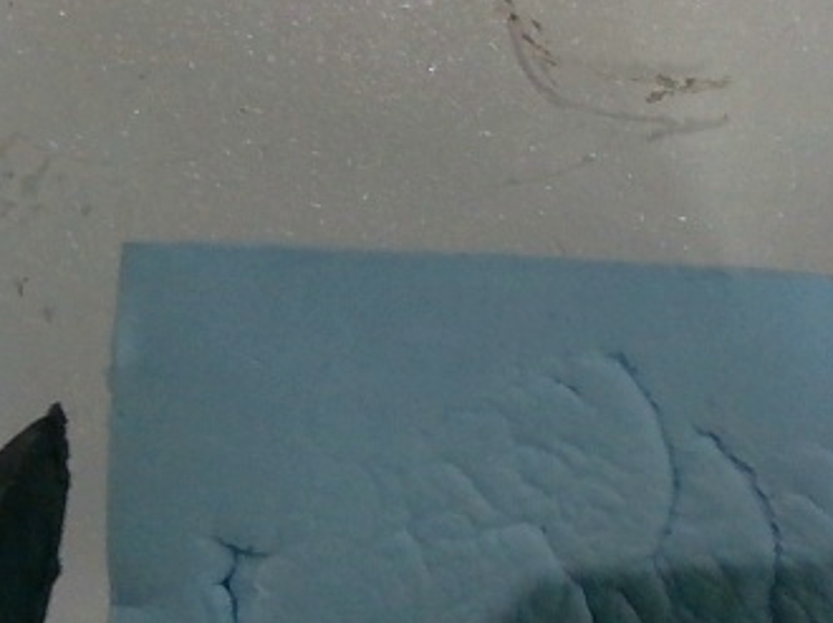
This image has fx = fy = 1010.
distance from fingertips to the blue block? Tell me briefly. It measures 1.2 inches.
